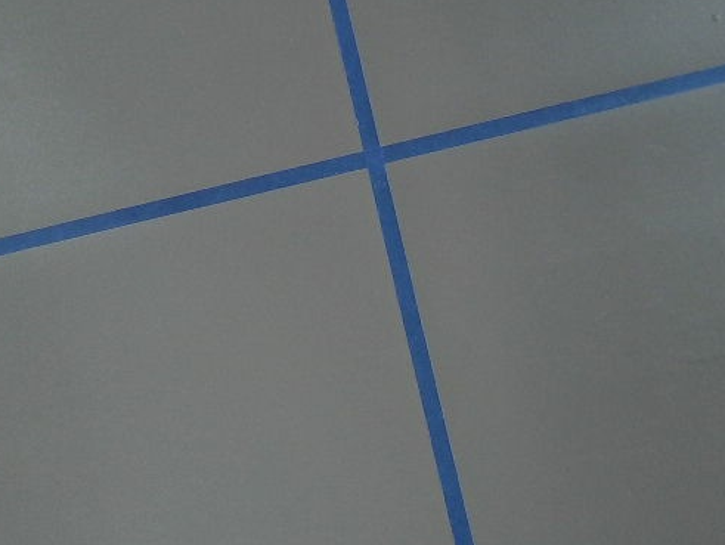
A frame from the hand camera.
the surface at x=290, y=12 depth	0.405m
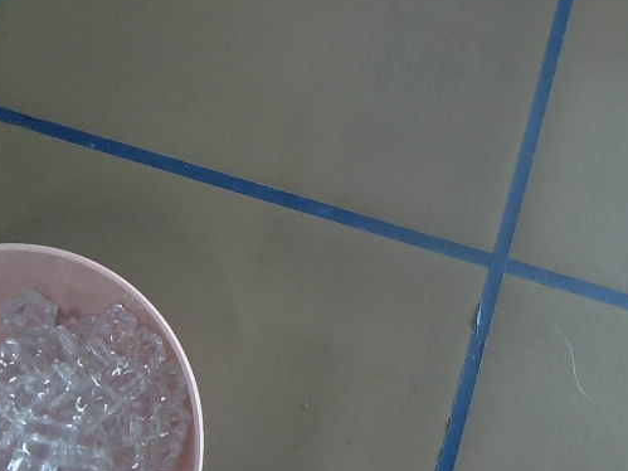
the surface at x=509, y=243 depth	0.386m
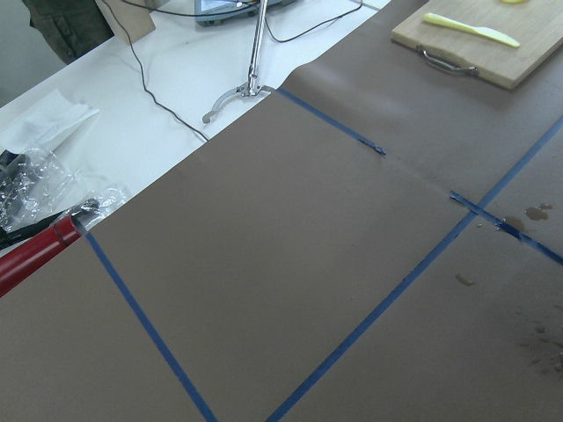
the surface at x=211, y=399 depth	0.458m
